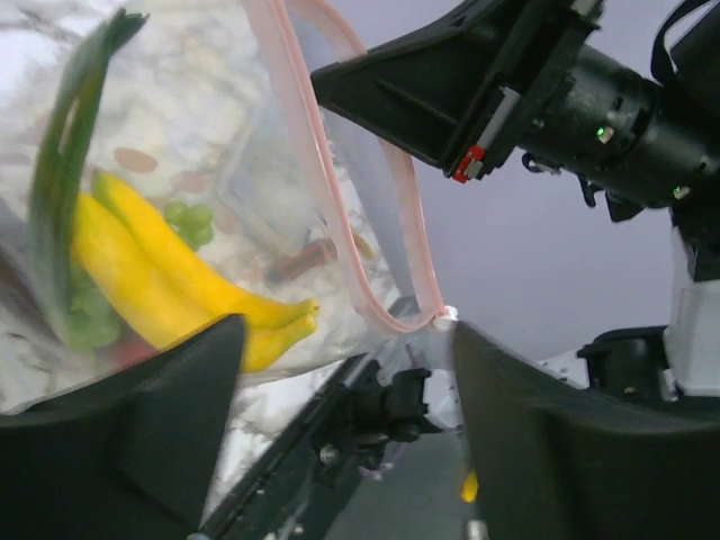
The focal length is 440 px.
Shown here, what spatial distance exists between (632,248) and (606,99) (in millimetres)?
575

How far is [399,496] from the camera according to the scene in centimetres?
71.0

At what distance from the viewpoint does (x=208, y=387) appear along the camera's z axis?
11.8 centimetres

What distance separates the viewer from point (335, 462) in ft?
1.980

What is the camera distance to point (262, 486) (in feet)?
1.652

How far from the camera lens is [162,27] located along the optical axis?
0.535 meters

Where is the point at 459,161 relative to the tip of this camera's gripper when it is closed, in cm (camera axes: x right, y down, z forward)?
(5.4, -7.5, 6.8)

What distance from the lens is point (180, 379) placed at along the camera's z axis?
10.0 centimetres

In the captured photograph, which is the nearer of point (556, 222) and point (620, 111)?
point (620, 111)

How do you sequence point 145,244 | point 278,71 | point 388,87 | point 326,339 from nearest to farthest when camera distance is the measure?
point 278,71 → point 388,87 → point 145,244 → point 326,339

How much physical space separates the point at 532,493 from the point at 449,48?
0.193 meters

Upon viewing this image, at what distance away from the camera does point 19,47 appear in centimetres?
39.6

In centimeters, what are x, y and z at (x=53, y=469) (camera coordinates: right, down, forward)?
(-4.3, 2.7, 6.0)

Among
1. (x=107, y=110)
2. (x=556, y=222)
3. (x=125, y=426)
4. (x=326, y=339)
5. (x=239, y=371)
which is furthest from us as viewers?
(x=556, y=222)

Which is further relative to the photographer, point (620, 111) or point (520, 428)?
point (620, 111)

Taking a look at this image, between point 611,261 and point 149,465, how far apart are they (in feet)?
2.521

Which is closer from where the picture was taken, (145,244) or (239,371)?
(239,371)

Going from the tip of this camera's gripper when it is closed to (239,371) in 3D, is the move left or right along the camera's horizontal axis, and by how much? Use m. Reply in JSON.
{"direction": "left", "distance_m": 0.035}

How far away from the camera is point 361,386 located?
68.7 centimetres

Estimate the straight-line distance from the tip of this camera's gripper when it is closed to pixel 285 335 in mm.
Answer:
138

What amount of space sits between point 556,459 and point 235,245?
20.62 inches

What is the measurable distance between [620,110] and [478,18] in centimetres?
8.2

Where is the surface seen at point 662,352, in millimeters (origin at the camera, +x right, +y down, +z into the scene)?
(296, 77, 432)

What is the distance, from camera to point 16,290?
13.74 inches

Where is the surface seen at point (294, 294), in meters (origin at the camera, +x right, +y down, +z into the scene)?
(-0.097, 0.026, 0.620)

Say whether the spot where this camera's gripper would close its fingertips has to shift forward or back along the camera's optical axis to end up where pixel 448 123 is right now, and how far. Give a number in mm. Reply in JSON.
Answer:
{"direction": "forward", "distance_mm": 68}
